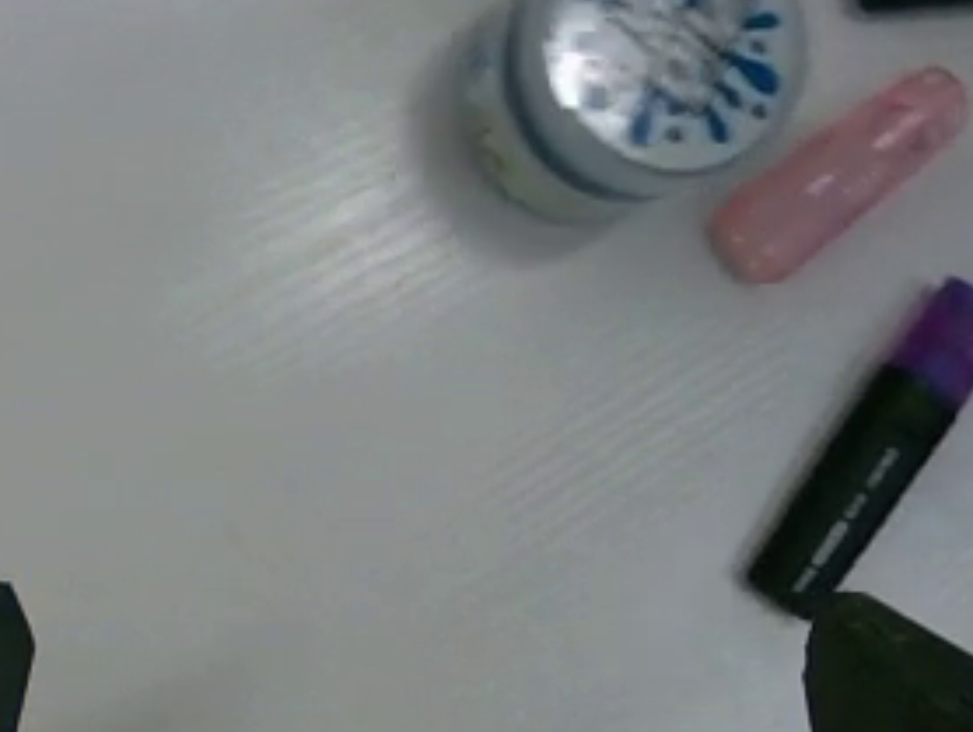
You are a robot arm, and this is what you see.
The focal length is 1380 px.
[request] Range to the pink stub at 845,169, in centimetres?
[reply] roughly 37.6 centimetres
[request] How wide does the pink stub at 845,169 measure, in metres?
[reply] roughly 0.026 metres
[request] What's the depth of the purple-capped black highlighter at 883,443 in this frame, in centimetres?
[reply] roughly 37.9 centimetres
